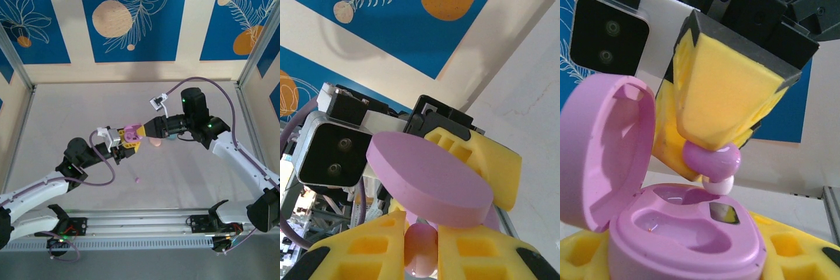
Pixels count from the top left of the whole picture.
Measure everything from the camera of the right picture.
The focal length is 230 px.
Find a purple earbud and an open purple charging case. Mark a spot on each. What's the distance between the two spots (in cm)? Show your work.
Purple earbud: pixel (710, 160), depth ≈ 7.6 cm
Open purple charging case: pixel (684, 232), depth ≈ 6.5 cm
Offset in the image plane ≈ 2.1 cm
Depth offset = 7.6 - 6.5 = 1.1 cm
Distance = √(offset in the image plane² + depth offset²) = √(2.1² + 1.1²) = 2.4 cm
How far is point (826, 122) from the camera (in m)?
0.60
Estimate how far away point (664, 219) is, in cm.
6.7
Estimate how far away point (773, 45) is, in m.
0.12
